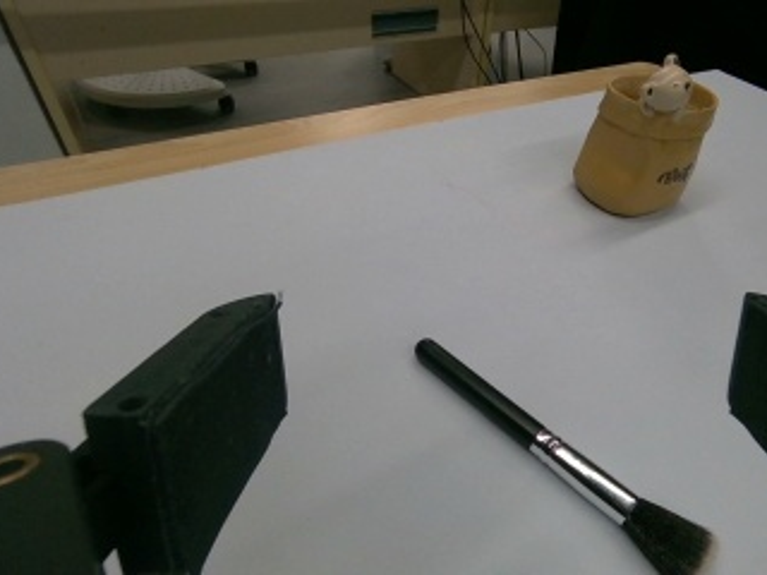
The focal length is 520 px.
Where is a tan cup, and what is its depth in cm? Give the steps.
Position in the image: (641, 149)
Opposite edges: (592, 122), (694, 164)
Apparent size = sqrt((694 - 592)^2 + (164 - 122)^2) = 110 px
Actual size ≈ 7.5 cm
Distance = focal length * actual size / apparent size = 520 * 7.5 / 110 = 35.5 cm
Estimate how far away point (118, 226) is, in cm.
31.5
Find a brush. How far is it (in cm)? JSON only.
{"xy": [674, 542], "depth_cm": 18.7}
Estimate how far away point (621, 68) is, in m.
0.671
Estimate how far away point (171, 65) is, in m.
1.260
